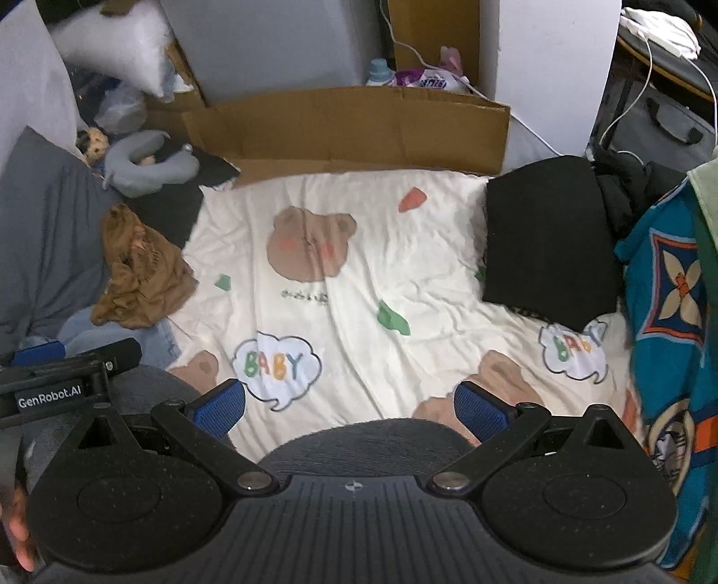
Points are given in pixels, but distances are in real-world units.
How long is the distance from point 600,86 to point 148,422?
2.595 ft

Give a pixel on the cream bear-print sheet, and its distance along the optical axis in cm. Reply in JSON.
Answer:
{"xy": [373, 225], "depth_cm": 69.1}

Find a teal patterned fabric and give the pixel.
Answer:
[669, 315]

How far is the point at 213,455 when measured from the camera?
0.062 m

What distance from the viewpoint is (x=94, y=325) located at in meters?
0.597

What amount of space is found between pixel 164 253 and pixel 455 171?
71.9 centimetres

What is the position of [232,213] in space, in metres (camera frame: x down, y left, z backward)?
(-0.235, 0.313, -0.782)

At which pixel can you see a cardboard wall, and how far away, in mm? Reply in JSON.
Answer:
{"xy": [350, 126], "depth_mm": 713}

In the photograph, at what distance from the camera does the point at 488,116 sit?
0.556m

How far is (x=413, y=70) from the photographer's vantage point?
593 millimetres

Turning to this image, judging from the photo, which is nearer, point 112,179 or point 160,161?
point 112,179

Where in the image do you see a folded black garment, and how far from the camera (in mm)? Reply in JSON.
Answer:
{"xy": [548, 243], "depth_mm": 519}

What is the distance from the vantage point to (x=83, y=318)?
0.601 metres

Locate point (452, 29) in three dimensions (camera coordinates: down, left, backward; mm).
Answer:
(-759, -264, -653)

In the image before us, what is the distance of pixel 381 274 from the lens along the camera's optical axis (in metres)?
0.633

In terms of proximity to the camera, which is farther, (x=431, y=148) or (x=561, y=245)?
(x=431, y=148)

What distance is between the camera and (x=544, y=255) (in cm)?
51.8

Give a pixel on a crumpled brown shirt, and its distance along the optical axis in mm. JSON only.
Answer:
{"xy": [137, 279], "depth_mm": 633}

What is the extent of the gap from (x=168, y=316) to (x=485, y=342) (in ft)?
2.152

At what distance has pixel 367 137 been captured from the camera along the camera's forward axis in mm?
727

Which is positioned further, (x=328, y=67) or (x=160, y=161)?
(x=160, y=161)

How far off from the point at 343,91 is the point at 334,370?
590 mm
